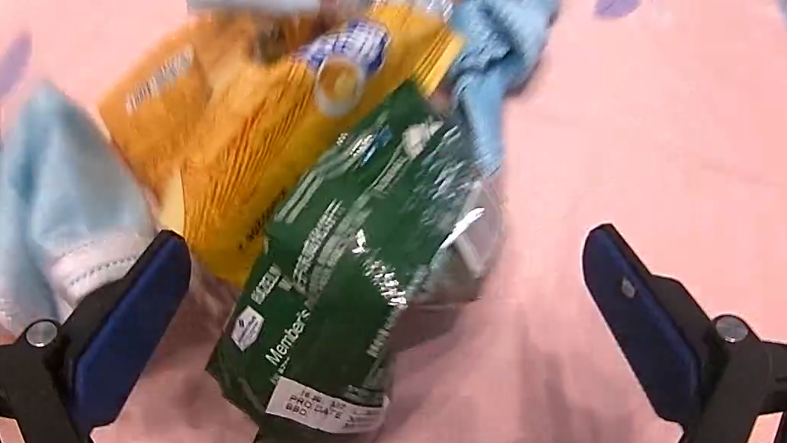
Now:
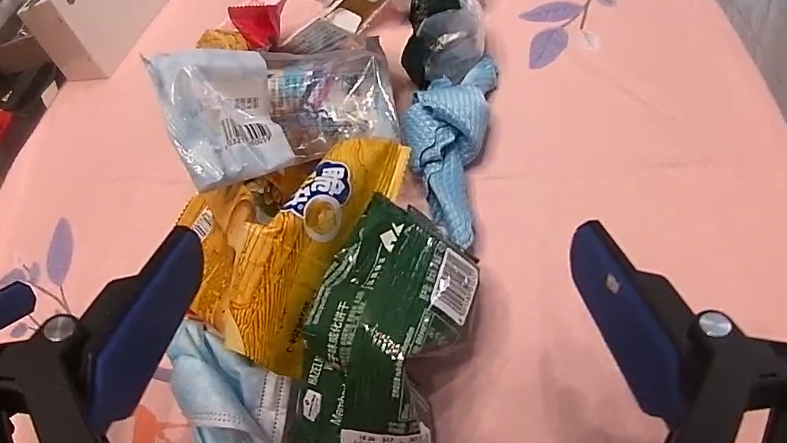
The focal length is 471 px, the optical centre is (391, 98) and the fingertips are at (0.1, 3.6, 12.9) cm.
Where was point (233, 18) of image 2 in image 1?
out of view
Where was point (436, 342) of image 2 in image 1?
[444, 293]
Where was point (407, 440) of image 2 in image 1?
[363, 412]
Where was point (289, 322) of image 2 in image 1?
[254, 210]
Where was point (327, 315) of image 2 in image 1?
[310, 215]
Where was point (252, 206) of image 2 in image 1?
[253, 44]
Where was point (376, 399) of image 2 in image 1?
[344, 349]
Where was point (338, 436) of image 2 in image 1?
[272, 382]
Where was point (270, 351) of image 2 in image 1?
[215, 242]
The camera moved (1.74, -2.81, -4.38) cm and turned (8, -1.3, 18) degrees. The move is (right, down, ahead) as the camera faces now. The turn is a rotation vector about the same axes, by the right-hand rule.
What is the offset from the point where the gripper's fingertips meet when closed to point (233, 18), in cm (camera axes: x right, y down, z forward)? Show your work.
Same point in image 1: out of view, so can't triangulate
Depth by eye ~ 29.2 cm
Right of the camera ~ -10.3 cm
Down from the camera ~ -5.2 cm
From the fingertips = (right, down, depth) - fingertips = (-10.3, -5.2, 29.2) - (0.1, 3.6, 12.9) = (-10.4, -8.8, 16.3) cm
Would closing now pinch that exact spot? no
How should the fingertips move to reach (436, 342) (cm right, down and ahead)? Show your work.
Same point in image 1: (444, 293)
Lens distortion: large, but it has little effect on this depth
Without the rotation = (444, 293) rotated by (-8, 1.3, -18) degrees = (531, 345)
Shift in x = 531 - 436 = 95 px
Pixels from centre = 531 - 391 = 140 px
Depth = (focal length * move right - pixels from centre * move ahead) / shift = (471 * 1.74 - 140 * (-4.38)) / 95 = (819.54 - (-613.2)) / 95 = 1432.74 / 95 = 15.1 cm
Right of the camera ~ 1.6 cm
Down from the camera ~ 8.7 cm
From the fingertips = (right, down, depth) - fingertips = (1.6, 8.7, 15.1) - (0.1, 3.6, 12.9) = (1.5, 5.1, 2.2) cm
Would closing now pinch that exact spot? no
